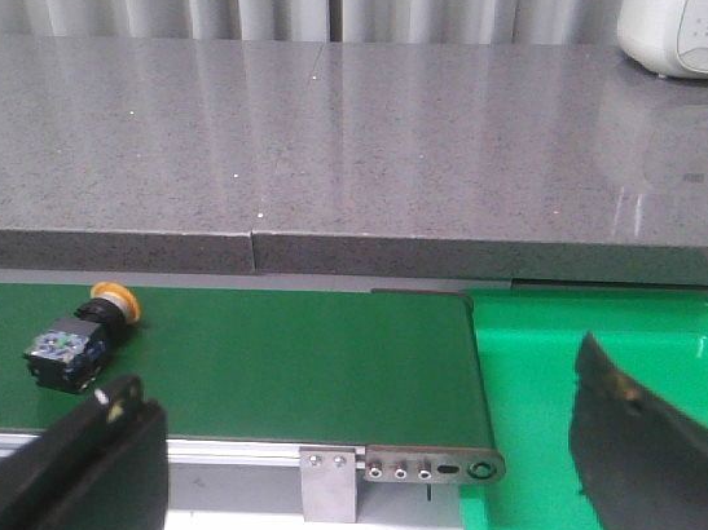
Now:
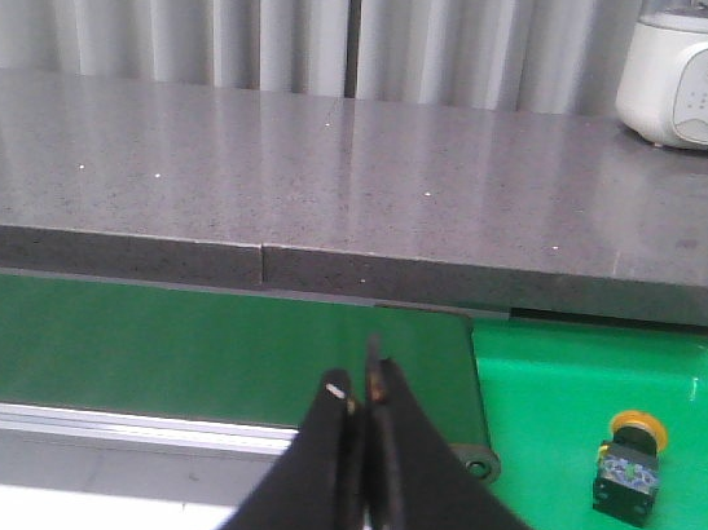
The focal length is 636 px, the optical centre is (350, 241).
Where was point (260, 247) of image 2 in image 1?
[250, 235]
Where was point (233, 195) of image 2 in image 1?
[219, 174]
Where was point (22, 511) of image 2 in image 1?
out of view
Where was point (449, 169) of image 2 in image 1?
[443, 123]
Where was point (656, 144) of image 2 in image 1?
[660, 75]
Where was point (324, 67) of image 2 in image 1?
[307, 11]
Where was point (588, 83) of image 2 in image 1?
[587, 7]
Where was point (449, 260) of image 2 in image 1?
[446, 236]
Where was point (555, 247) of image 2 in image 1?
[556, 211]
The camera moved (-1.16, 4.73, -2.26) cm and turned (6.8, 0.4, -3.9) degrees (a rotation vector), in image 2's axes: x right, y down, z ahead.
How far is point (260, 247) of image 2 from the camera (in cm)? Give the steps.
In image 1: (250, 235)
Lens distortion: small
Corrected for the turn = (250, 235) rotated by (-6.8, -0.4, 3.9) degrees = (243, 304)
Disparity in y = 304 - 247 = 57 px
Pixels from centre = 304 - 241 = 63 px
Depth = (focal length · move down - pixels from centre · move ahead) / disparity = (636 · 4.73 - 63 · (-2.26)) / 57 = (3008.28 - (-142.38)) / 57 = 3150.66 / 57 = 55.3 cm
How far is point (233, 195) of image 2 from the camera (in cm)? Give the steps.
In image 1: (219, 174)
Lens distortion: small
Corrected for the turn = (219, 174) rotated by (-6.8, -0.4, 3.9) degrees = (217, 241)
Disparity in y = 241 - 195 = 46 px
Pixels from centre = 241 - 241 = 0 px
Depth = (focal length · move down - pixels from centre · move ahead) / disparity = (636 · 4.73 - 0 · (-2.26)) / 46 = (3008.28 - 0) / 46 = 3008.28 / 46 = 65.4 cm
